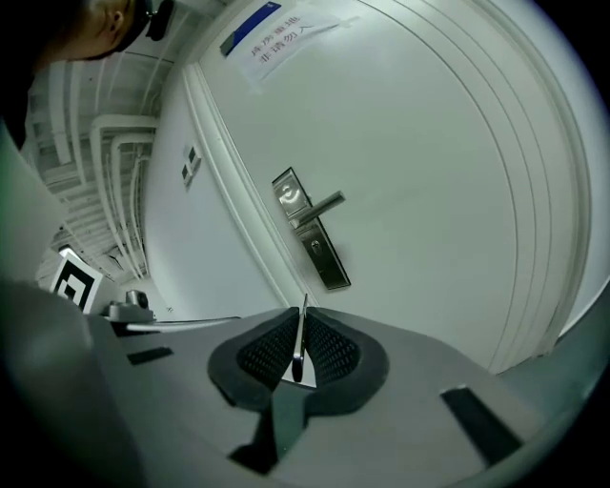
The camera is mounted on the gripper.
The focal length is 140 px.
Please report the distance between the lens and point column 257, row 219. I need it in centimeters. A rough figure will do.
Close to 41cm.
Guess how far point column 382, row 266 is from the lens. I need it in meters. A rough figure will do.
It's 0.30m away.
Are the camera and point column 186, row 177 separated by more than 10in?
yes
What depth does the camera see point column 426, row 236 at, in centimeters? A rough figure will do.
25cm, roughly.
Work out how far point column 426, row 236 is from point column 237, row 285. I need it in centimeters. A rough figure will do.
Looks like 68cm.
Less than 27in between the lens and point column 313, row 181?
yes
